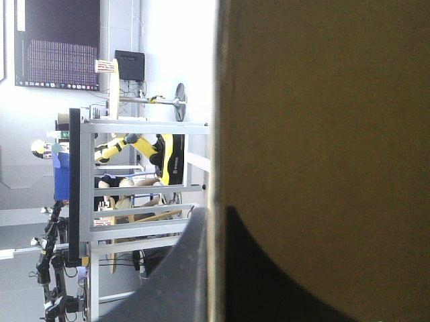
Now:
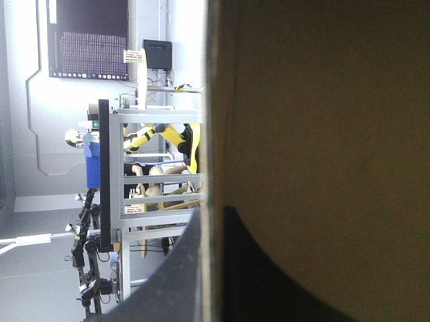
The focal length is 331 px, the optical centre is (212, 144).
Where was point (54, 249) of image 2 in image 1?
[16, 266]
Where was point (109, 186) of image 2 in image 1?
[78, 197]
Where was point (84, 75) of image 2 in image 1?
[52, 84]
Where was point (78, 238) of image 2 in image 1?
[44, 253]
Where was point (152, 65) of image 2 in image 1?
[124, 76]
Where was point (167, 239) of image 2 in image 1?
[138, 252]
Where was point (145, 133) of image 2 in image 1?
[116, 144]
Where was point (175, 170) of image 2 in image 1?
[146, 182]
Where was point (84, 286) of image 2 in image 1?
[49, 303]
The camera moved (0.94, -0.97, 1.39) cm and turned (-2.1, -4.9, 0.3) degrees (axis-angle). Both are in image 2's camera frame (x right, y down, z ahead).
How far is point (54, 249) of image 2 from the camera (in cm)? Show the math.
In image 1: (16, 266)
Lens distortion: small
With the camera's turn undone = (16, 266) rotated by (2.1, 4.9, -0.3) degrees = (55, 248)
Shift in x = 55 - 54 = 1 px, too small to triangulate
Depth ~ 468.8 cm
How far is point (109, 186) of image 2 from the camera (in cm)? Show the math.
In image 1: (78, 197)
Lens distortion: small
With the camera's turn undone = (78, 197) rotated by (2.1, 4.9, -0.3) degrees = (111, 184)
Shift in x = 111 - 109 = 2 px, too small to triangulate
Depth ~ 180.5 cm
